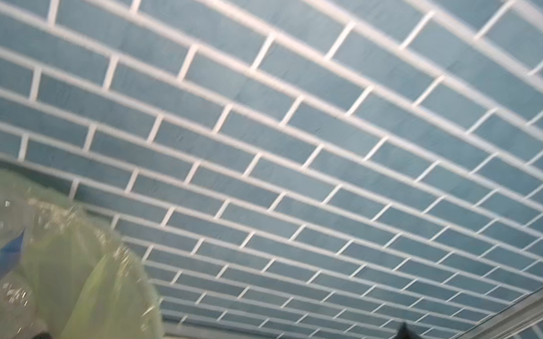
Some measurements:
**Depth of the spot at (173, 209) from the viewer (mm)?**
450

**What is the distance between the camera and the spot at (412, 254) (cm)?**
62.2

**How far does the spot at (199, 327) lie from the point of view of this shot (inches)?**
25.9

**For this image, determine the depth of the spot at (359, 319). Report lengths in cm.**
74.6

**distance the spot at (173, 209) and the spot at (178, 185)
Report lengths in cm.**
4.4

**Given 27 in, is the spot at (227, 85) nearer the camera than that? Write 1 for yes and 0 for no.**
1

